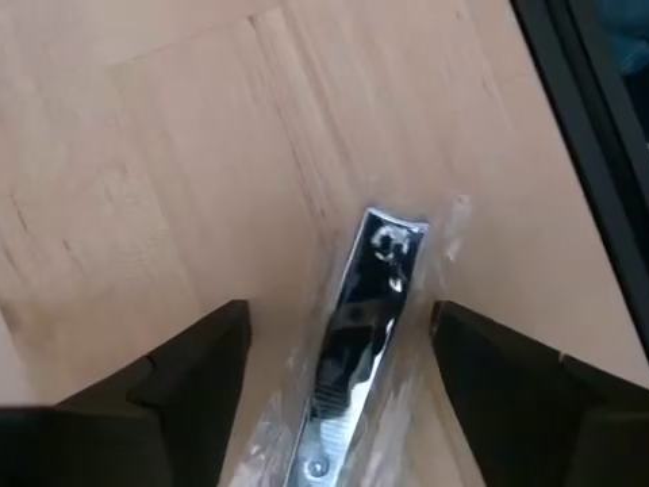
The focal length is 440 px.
Q1. Can you tell if the surface at [164, 207] is more than 130 mm away from the camera?
A1. No.

Q2. If I drew a straight line from the surface at [517, 225] to the surface at [99, 81], how long would it be?
A2. 108 mm or so.

Q3. The surface at [532, 457] or the surface at [99, 81], which one's closer?
A3. The surface at [532, 457], by the look of it.

Q4. How far is the surface at [8, 39] from the surface at [165, 92]?
A4. Best guess: 40 mm.

Q5. What's the camera's distance to the surface at [8, 39]?
A5. Maybe 101 mm.

Q6. Give the depth of the surface at [559, 290] relative to the camera.
A6. Roughly 112 mm.

Q7. What's the range from the camera to the surface at [517, 225]?
A7. Depth: 111 mm.

